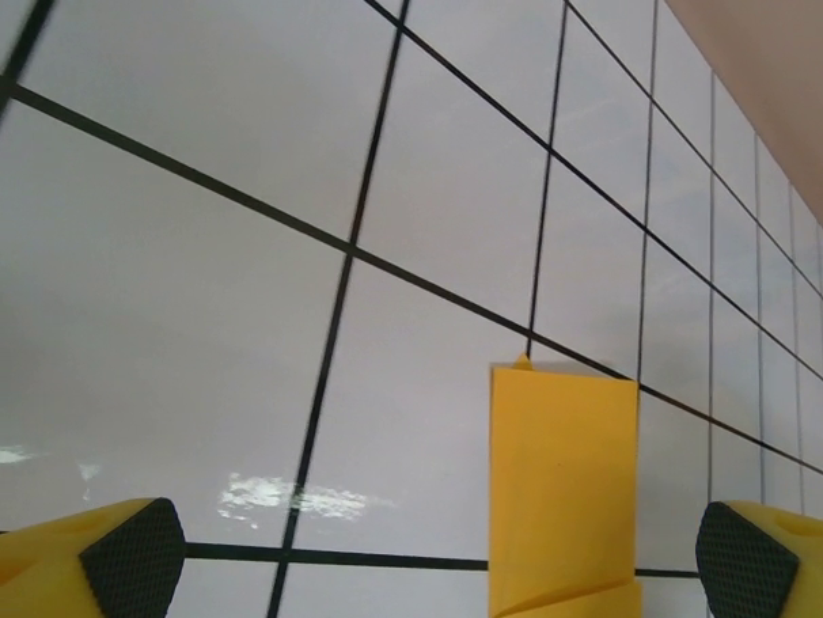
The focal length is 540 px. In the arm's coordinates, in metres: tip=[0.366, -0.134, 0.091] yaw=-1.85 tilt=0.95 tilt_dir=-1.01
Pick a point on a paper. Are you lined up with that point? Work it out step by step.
Paper: pixel (564, 503)
Where the gripper would land if lowered vertically: (243, 488)
Error right in the picture ≈ 0.154 m
Error up in the picture ≈ -0.016 m
Picture right, in the arm's axes = (cos(yaw), sin(yaw)) = (cos(-1.85), sin(-1.85)) = (-0.276, -0.961)
Picture up, in the arm's axes = (-sin(yaw), cos(yaw)) = (0.961, -0.276)
Move = error right * picture right + error up * picture up = 0.154 * (-0.276, -0.961) + (-0.016) * (0.961, -0.276) = (-0.058, -0.144) m
Target = tip + move = (0.366, -0.134) + (-0.058, -0.144) = (0.308, -0.278) m
Distance to move = sqrt((-0.058)^2 + (-0.144)^2) = 0.155 m
Lined up (within 0.02 m)? 0.155 >= 0.02, so no
